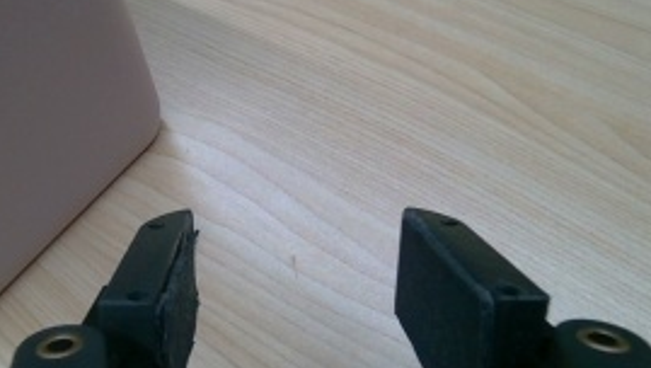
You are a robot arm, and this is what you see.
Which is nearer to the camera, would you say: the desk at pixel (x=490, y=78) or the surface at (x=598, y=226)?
the surface at (x=598, y=226)
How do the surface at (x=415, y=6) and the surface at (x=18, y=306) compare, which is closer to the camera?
the surface at (x=18, y=306)
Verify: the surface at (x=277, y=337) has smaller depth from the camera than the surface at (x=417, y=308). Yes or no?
no
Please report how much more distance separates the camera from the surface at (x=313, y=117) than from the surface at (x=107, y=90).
0.056 m
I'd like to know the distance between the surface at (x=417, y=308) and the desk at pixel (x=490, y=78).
0.192 m
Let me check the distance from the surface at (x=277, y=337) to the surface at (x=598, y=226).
0.136 m
